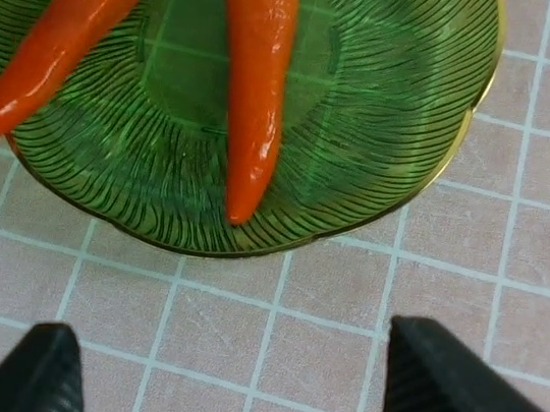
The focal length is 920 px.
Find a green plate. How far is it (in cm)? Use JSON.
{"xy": [403, 13], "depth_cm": 47.8}
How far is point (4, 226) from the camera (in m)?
0.454
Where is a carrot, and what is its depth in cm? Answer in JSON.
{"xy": [91, 6], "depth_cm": 42.2}
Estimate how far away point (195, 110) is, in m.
0.471
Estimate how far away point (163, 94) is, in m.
0.475
